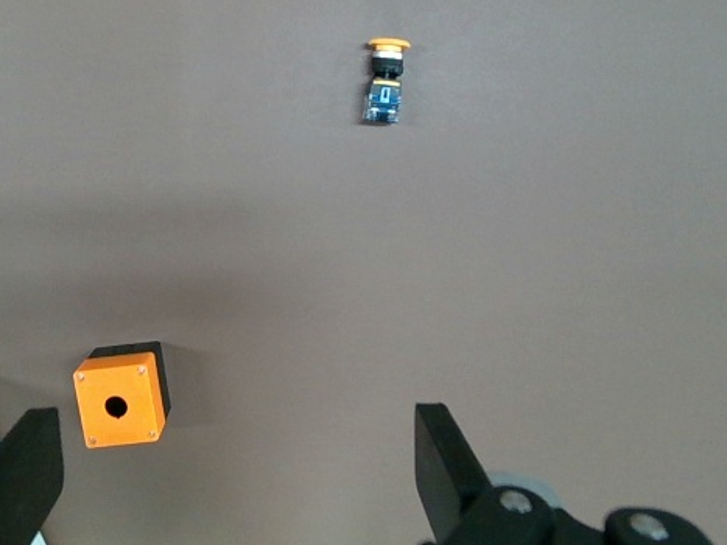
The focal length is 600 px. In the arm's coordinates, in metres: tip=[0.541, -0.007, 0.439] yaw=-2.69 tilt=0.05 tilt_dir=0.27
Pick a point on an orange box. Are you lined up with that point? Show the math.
Orange box: pixel (120, 385)
Where the gripper would land: (284, 209)
Offset right in the picture ≈ -0.154 m
Offset up in the picture ≈ -0.160 m
Picture right, in the arm's axes = (cos(yaw), sin(yaw)) = (cos(-2.69), sin(-2.69)) = (-0.900, -0.436)
Picture up, in the arm's axes = (-sin(yaw), cos(yaw)) = (0.436, -0.900)
Move = offset right × picture right + offset up × picture up = -0.154 × (-0.900, -0.436) + (-0.160) × (0.436, -0.900) = (0.069, 0.211) m
New position = tip + move = (0.541, -0.007) + (0.069, 0.211) = (0.610, 0.204) m
Length of the move = √(0.069² + 0.211²) = 0.222 m
Lined up (within 0.02 m)? 0.222 ≥ 0.02, so no
